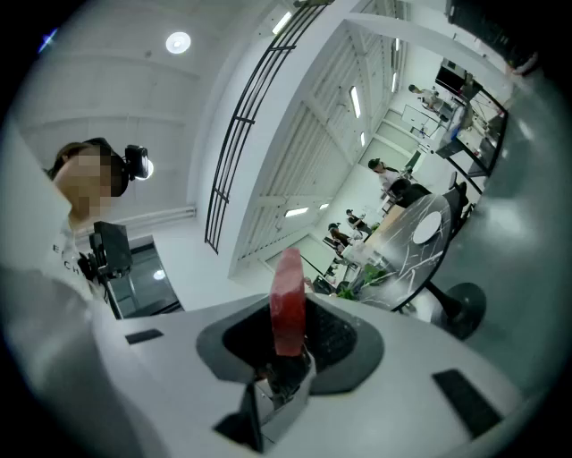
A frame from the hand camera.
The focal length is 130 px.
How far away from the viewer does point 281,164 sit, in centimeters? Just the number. 248.7
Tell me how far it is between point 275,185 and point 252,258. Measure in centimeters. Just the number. 219.0
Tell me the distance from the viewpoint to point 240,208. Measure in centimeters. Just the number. 219.6
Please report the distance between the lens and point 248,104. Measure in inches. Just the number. 73.6
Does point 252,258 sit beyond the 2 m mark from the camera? Yes.
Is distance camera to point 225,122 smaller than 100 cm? No.
